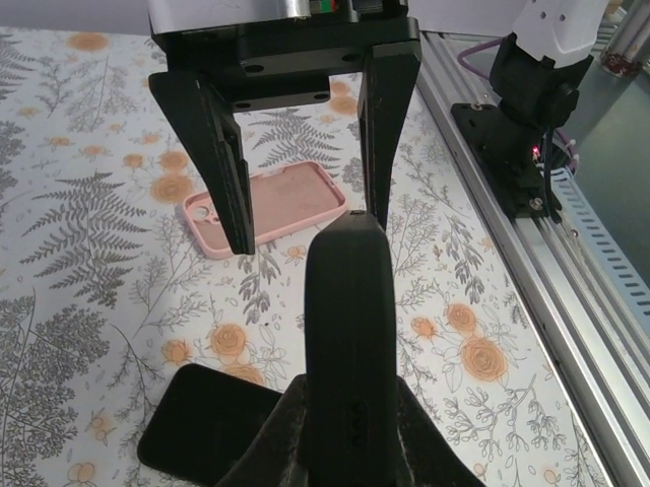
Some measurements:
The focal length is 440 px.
[request] depth from camera for the raised black phone case at (346,335)
[reply] 6.7 centimeters
[request] Which of the two, the point at (461,373) or the point at (633,217), is further from the camera?
[reply] the point at (633,217)
[request] Estimate depth: the point at (42,277).
[reply] 36.0 centimeters
[request] Estimate how far the raised black phone case at (346,335) lies from the point at (574,76) in the physical scene.
[reply] 45.3 centimeters
[request] Tell me: the point at (574,76) or the point at (509,168), which is nearer the camera?
[reply] the point at (574,76)
[request] Please tell me the depth of the point at (405,341) as seen from the camera.
[reply] 37.0 centimeters
[request] So how far is the point at (405,341) from the point at (633,217)?
[reply] 34.7 centimeters
